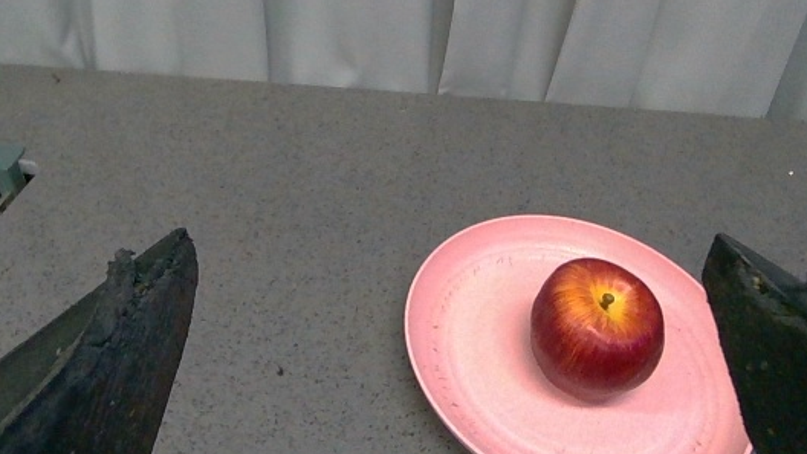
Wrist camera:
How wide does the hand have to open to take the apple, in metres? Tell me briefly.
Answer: Something like 0.077 m.
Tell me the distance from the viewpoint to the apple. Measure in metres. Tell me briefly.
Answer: Close to 0.358 m.
